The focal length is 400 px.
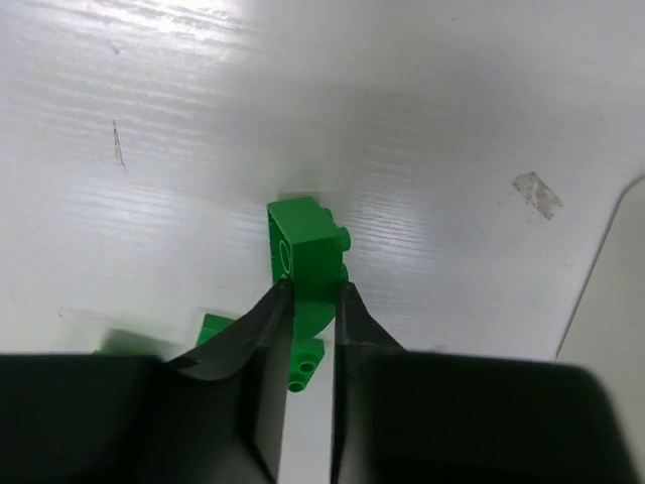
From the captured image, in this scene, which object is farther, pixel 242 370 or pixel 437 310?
pixel 437 310

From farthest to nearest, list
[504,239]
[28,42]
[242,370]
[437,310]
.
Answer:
[437,310], [504,239], [28,42], [242,370]

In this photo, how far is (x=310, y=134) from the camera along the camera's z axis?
150mm

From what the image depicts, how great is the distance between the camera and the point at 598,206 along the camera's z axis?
18.0 centimetres

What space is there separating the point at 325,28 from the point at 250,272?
105 millimetres

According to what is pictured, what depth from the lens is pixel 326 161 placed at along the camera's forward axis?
0.157m

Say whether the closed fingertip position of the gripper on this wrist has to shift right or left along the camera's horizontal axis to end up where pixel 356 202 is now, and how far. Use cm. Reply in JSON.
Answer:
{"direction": "right", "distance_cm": 2.0}

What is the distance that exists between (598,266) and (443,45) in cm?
13.8

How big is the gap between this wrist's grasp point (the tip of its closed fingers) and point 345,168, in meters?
0.051

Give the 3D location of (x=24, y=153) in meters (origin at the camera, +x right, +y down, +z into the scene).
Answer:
(-0.110, -0.034, 0.144)

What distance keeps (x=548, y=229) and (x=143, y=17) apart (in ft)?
0.608

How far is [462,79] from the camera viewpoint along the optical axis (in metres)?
0.144

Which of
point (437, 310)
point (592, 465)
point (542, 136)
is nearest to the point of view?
point (592, 465)

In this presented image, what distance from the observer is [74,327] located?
190mm

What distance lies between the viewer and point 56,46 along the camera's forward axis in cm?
12.7

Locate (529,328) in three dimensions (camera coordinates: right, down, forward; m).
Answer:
(0.116, 0.046, 0.220)

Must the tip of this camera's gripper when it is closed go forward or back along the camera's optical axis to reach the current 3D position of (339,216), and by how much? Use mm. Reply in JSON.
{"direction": "forward", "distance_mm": 21}

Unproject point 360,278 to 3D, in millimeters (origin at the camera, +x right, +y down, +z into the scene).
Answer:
(18, 16, 190)

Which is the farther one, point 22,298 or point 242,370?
point 22,298

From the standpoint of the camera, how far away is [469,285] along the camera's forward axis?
0.199 m

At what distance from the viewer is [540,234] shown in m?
0.186

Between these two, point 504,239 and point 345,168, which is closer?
point 345,168

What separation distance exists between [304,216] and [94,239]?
0.092 metres

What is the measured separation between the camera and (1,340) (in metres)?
0.191

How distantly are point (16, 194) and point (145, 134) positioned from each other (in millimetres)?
58

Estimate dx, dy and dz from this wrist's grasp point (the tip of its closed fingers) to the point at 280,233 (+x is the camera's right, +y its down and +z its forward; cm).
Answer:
(-1.0, -2.1, 0.2)

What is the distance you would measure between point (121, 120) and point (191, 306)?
0.089 metres
